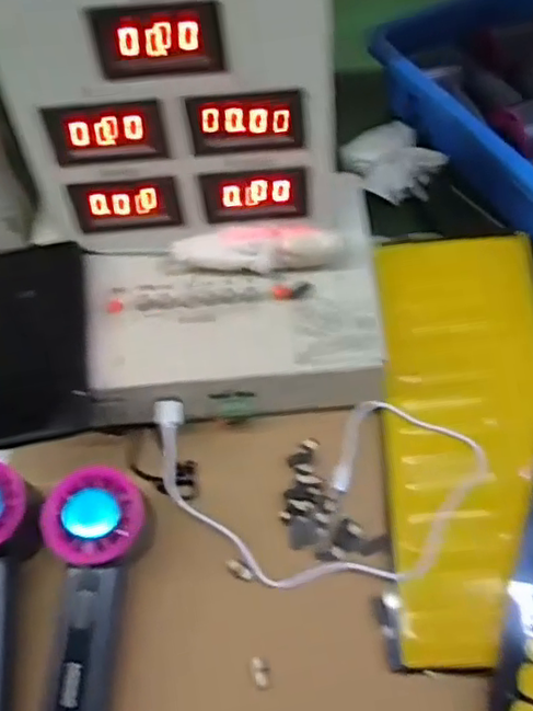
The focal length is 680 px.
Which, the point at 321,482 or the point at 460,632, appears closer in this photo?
the point at 460,632

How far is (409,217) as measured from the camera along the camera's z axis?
0.593 meters

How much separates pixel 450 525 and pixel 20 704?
0.286m

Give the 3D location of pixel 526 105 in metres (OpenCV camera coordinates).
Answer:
(0.226, -0.217, 0.573)

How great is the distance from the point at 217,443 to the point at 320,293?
0.128 metres

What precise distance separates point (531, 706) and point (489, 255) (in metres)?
0.293

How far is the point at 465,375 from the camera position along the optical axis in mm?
480

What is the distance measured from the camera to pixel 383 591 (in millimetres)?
427

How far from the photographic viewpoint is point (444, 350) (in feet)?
1.590

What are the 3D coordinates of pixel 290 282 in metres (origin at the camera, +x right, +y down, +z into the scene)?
(0.018, -0.052, 0.476)

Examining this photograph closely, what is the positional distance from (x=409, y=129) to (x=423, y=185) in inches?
3.15

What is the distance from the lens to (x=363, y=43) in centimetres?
63.7

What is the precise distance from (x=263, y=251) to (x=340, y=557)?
0.214 metres

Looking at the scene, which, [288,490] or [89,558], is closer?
[89,558]

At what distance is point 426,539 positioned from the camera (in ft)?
1.462

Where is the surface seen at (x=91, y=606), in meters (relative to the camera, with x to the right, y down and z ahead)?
(-0.102, 0.147, 0.409)

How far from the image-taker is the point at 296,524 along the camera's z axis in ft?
1.490

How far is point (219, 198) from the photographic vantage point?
1.626ft

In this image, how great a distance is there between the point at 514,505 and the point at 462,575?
5.8cm

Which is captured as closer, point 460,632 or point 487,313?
point 460,632

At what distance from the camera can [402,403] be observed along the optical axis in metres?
0.481
